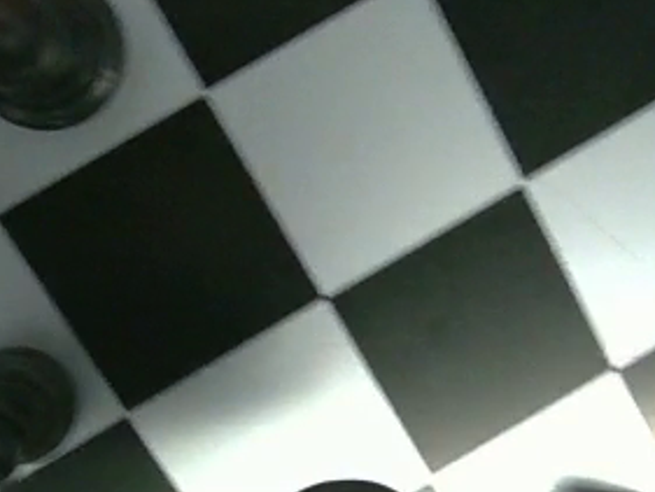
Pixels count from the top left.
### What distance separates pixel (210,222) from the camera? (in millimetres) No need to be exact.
122

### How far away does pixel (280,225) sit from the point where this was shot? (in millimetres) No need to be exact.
123

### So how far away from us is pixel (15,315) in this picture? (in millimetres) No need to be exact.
120

